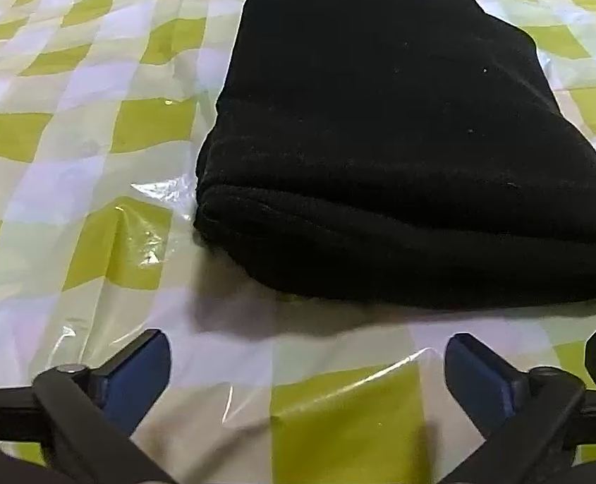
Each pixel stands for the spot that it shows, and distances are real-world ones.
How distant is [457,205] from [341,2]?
0.164 metres

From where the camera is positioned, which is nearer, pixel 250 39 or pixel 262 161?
pixel 262 161

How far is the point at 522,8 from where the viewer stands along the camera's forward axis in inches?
16.93

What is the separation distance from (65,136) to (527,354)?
11.55 inches

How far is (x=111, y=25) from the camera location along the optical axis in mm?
428

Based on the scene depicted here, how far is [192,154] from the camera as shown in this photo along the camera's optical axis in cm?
29.1

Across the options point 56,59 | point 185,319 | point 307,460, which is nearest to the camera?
point 307,460

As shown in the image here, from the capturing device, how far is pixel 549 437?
7.2 centimetres

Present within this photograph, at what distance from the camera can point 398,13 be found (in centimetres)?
29.2

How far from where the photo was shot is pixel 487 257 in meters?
0.188

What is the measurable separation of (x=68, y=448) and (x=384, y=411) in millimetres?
122

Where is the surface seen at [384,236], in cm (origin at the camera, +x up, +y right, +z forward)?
(0.2, 3.1, 18.9)

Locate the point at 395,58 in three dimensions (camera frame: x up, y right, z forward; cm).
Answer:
(9.6, 5.1, 26.2)

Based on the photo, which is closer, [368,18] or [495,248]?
[495,248]

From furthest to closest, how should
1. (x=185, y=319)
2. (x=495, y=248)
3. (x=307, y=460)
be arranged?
(x=185, y=319) → (x=495, y=248) → (x=307, y=460)

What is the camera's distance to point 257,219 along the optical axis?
0.188 m

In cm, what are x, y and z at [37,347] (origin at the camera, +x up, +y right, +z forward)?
(-4.5, -10.9, 20.0)

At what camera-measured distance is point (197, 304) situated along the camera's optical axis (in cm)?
22.1

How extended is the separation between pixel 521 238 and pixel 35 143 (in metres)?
0.292

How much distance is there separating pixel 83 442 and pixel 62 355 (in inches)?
5.56

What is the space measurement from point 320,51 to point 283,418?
0.183 metres

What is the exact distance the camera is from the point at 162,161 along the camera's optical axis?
28.9 centimetres
